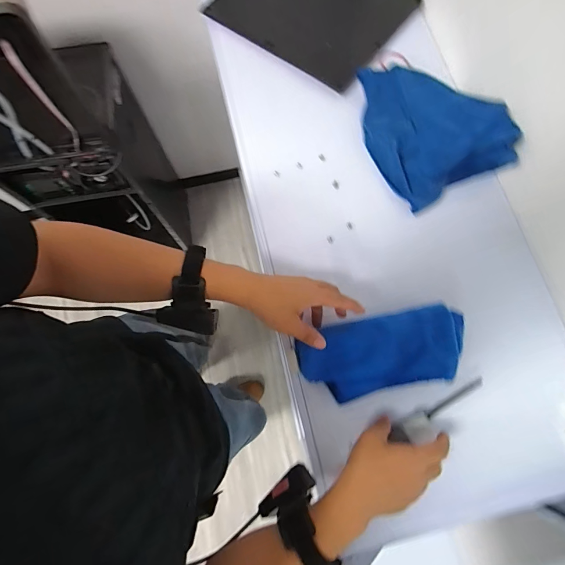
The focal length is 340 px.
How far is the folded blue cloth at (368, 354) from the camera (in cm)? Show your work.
Opposite edges: (299, 370), (464, 334)
Physical size ~ 21.9 cm
Size in pixels = sqrt((464 - 299)**2 + (370 - 334)**2) = 169 px
Distance = focal length * physical size / size in pixels = 340 * 21.9 / 169 = 44.1 cm
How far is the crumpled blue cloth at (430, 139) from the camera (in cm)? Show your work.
Opposite edges: (363, 134), (522, 134)
Physical size ~ 25.1 cm
Size in pixels = 522 - 363 = 159 px
Distance = focal length * physical size / size in pixels = 340 * 25.1 / 159 = 53.7 cm
